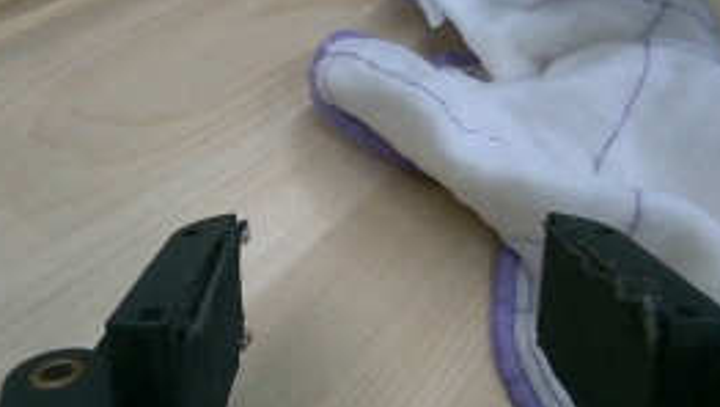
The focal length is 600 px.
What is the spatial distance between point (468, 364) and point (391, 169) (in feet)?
0.197

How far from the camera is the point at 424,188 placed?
17.7 centimetres

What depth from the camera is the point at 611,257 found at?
0.279 ft

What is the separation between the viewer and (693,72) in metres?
0.176

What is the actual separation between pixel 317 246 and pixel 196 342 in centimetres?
8.4

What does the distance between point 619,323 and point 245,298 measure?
0.089 metres

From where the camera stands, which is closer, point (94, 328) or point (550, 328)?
point (550, 328)

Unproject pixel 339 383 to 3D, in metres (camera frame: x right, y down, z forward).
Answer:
(-0.005, 0.042, 0.138)

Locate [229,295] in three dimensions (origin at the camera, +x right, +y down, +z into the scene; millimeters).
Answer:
(-20, 14, 91)

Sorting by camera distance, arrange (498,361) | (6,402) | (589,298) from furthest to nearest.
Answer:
(498,361)
(589,298)
(6,402)

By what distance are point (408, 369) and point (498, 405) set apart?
0.081 ft

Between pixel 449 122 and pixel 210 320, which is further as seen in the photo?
pixel 449 122

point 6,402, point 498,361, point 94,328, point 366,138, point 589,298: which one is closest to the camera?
point 6,402

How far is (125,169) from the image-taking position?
5.95 inches

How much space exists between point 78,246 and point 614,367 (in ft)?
0.379

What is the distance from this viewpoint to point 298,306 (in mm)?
145

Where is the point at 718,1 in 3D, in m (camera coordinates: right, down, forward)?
(0.176, -0.099, 0.296)

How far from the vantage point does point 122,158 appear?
0.153m

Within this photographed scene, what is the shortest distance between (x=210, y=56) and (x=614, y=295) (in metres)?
0.140

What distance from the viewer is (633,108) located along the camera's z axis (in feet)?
0.571

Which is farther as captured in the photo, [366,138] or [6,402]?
[366,138]

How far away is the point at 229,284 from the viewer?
91 millimetres

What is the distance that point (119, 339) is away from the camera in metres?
0.067
